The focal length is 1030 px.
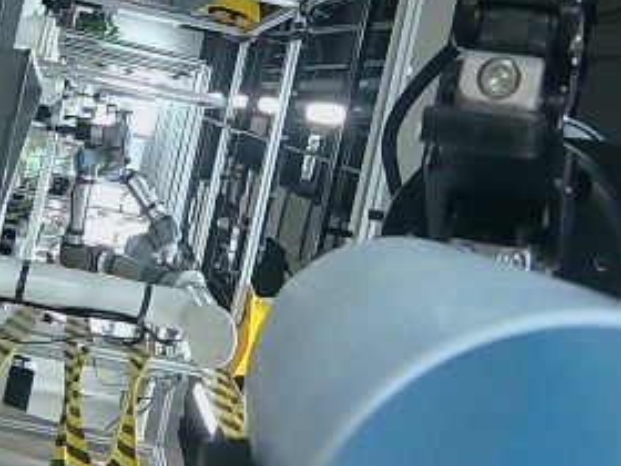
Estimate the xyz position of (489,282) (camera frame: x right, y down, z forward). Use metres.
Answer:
(0.025, 0.007, 0.150)

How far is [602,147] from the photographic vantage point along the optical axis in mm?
327

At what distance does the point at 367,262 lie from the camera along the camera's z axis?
0.181m

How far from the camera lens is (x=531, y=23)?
0.760 ft

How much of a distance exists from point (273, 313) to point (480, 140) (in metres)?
0.067

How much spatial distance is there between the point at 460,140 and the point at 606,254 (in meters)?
0.079

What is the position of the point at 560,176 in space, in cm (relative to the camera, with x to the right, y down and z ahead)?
(5.7, -1.4, 24.8)

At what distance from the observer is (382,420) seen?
0.215 meters

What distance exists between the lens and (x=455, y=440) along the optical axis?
0.697 feet

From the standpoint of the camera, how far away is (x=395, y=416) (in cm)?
21.5

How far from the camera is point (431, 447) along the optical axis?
0.214 meters

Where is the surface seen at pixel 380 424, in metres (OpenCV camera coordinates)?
(0.014, 0.038, 0.215)

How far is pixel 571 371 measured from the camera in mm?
191

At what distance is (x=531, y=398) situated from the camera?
202 mm
